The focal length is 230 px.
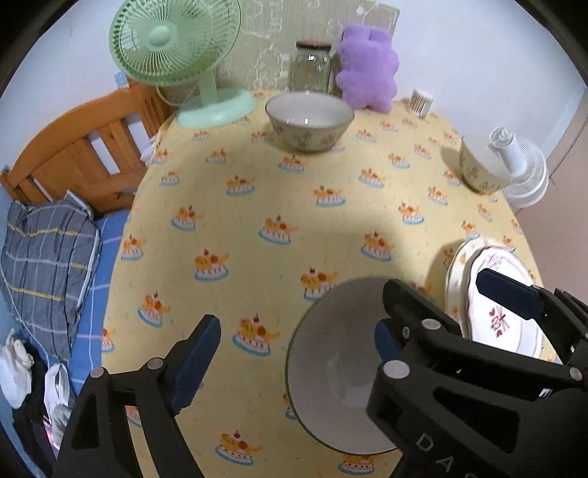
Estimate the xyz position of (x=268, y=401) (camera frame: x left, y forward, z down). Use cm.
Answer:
(2.6, 17.3, 13.0)

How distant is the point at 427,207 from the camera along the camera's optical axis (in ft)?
0.936

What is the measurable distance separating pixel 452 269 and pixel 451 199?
6.87 inches

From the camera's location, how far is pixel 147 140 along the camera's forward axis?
0.471 meters

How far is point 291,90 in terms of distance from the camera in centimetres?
41.4

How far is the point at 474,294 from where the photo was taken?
17.8 cm

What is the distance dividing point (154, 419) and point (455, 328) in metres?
0.106

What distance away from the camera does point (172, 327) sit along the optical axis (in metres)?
0.196

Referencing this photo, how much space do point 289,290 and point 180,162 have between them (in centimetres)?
26.3

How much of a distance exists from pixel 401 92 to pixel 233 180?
536mm

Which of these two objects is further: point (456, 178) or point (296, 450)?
point (456, 178)

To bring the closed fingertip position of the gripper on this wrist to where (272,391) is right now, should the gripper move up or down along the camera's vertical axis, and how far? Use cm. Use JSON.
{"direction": "down", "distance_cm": 8.6}

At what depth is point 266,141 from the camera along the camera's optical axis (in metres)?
0.327

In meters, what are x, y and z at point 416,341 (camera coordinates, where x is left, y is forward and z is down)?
(-0.042, 0.068, 0.030)

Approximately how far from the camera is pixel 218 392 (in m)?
0.172

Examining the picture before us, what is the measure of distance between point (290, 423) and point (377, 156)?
1.254ft

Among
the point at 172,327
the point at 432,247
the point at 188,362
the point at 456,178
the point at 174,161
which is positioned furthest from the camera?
the point at 456,178

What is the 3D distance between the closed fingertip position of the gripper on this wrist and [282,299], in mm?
88

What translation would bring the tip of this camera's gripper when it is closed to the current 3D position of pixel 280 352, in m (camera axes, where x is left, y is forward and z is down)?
(0.014, 0.064, 0.052)

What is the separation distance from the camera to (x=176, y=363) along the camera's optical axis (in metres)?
0.070

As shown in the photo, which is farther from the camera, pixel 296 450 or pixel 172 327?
pixel 172 327

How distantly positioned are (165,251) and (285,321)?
0.159 m

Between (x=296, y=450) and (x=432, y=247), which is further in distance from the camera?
(x=432, y=247)

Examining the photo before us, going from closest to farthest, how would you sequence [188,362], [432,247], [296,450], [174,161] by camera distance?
[188,362]
[296,450]
[432,247]
[174,161]

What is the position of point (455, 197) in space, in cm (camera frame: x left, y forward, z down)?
(-26.7, 30.3, -10.0)

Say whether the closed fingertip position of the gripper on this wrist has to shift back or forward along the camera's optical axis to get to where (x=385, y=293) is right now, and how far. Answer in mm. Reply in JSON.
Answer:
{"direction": "back", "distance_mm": 19}

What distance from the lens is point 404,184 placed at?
303 millimetres
